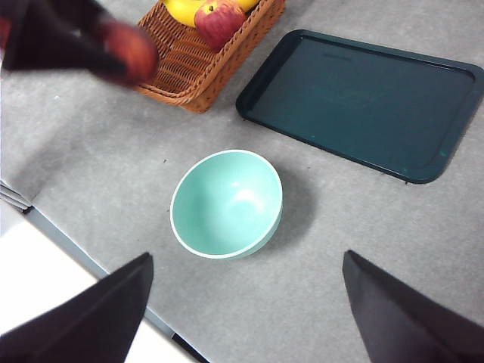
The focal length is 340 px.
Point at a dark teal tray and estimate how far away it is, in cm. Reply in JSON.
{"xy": [390, 110], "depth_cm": 39.4}
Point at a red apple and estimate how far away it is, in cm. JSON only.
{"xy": [219, 18], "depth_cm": 46.1}
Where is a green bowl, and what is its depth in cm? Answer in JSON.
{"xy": [225, 211], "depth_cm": 39.4}
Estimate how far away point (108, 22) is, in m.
0.268
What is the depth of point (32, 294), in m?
0.429
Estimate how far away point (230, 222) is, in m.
0.387
